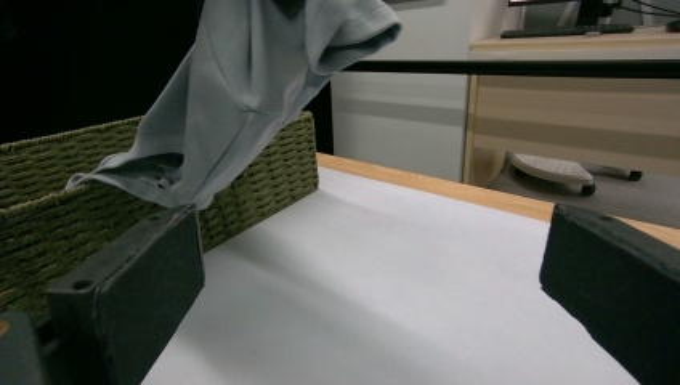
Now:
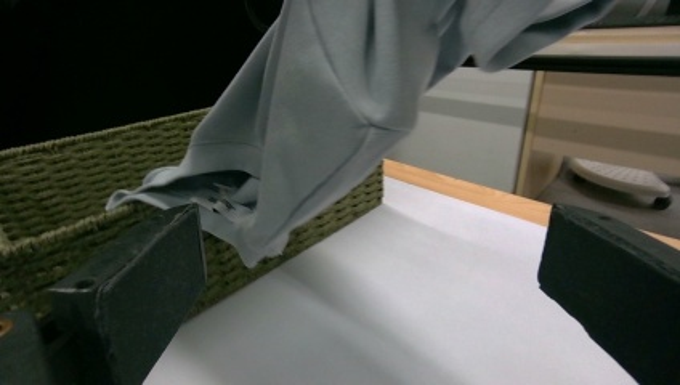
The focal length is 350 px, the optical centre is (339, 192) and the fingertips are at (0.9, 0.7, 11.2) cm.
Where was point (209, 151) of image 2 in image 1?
[152, 139]
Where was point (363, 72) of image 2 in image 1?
[246, 78]
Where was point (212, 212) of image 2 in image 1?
[157, 187]
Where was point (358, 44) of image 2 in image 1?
[241, 60]
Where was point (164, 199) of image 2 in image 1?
[117, 178]
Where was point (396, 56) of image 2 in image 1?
[264, 67]
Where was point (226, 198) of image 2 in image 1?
[169, 175]
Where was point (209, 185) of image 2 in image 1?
[155, 166]
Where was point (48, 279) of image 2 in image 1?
[16, 245]
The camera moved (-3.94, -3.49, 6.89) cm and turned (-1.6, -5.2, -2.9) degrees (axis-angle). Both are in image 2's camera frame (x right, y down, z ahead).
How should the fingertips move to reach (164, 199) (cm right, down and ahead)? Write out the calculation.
Same point in image 1: (117, 178)
Lens distortion: small
Without the rotation = (117, 178) rotated by (1.6, 5.2, 2.9) degrees = (160, 159)
Parallax in y = 159 - 199 = -40 px
Pixels from centre = 159 - 192 = -33 px
Depth = (focal length * move down - pixels from centre * move ahead) / parallax = (350 * (-3.49) - (-33) * 6.89) / (-40) = (-1221.5 - (-227.37)) / (-40) = -994.13 / (-40) = 24.9 cm
Right of the camera = (x - centre x) * depth / focal length = (164 - 339) * 24.9 / 350 = -12.4 cm
Down from the camera = (y - centre y) * depth / focal length = (199 - 192) * 24.9 / 350 = 0.5 cm
From the fingertips = (right, down, depth) - fingertips = (-12.4, 0.5, 24.9) - (0.9, 0.7, 11.2) = (-13.3, -0.2, 13.7) cm
Between the fingers? no
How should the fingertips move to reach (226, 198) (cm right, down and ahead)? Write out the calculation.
Same point in image 1: (169, 175)
Lens distortion: small
Without the rotation = (169, 175) rotated by (1.6, 5.2, 2.9) degrees = (208, 159)
Parallax in y = 159 - 198 = -39 px
Pixels from centre = 159 - 192 = -33 px
Depth = (focal length * move down - pixels from centre * move ahead) / parallax = (350 * (-3.49) - (-33) * 6.89) / (-39) = (-1221.5 - (-227.37)) / (-39) = -994.13 / (-39) = 25.5 cm
Right of the camera = (x - centre x) * depth / focal length = (226 - 339) * 25.5 / 350 = -8.2 cm
Down from the camera = (y - centre y) * depth / focal length = (198 - 192) * 25.5 / 350 = 0.4 cm
From the fingertips = (right, down, depth) - fingertips = (-8.2, 0.4, 25.5) - (0.9, 0.7, 11.2) = (-9.1, -0.3, 14.3) cm
Between the fingers? no
